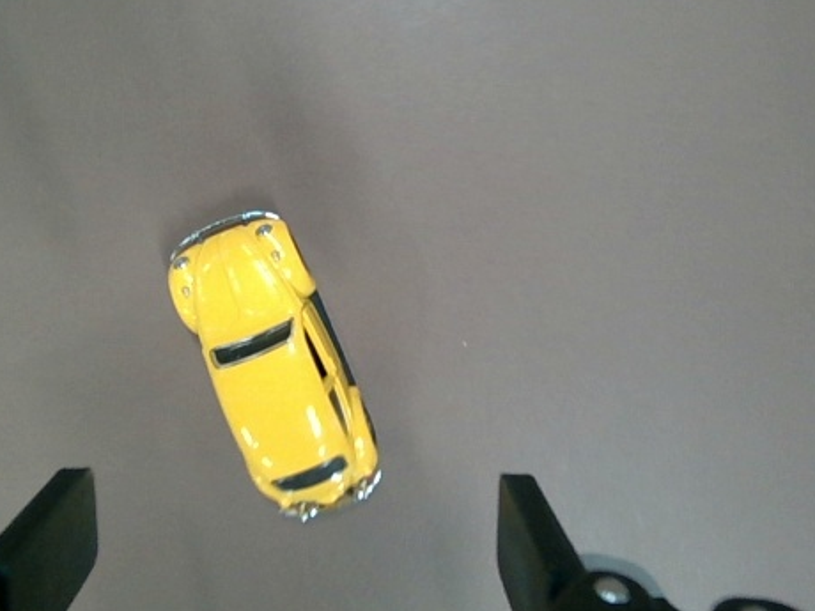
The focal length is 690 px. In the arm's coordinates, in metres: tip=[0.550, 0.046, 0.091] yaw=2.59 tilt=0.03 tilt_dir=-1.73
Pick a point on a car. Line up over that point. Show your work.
Car: pixel (275, 363)
Spot straight below the gripper: (314, 406)
Offset right in the picture ≈ -0.013 m
Offset up in the picture ≈ 0.015 m
Picture right, in the arm's axes = (cos(yaw), sin(yaw)) = (cos(2.59), sin(2.59)) = (-0.852, 0.524)
Picture up, in the arm's axes = (-sin(yaw), cos(yaw)) = (-0.524, -0.852)
Move = offset right * picture right + offset up * picture up = -0.013 * (-0.852, 0.524) + 0.015 * (-0.524, -0.852) = (0.003, -0.020) m
New position = tip + move = (0.550, 0.046) + (0.003, -0.020) = (0.553, 0.026) m
Distance to move = sqrt(0.003^2 + (-0.020)^2) = 0.02022 m
Lined up to begin with (within 0.02 m)? 0.02022 >= 0.02, so no
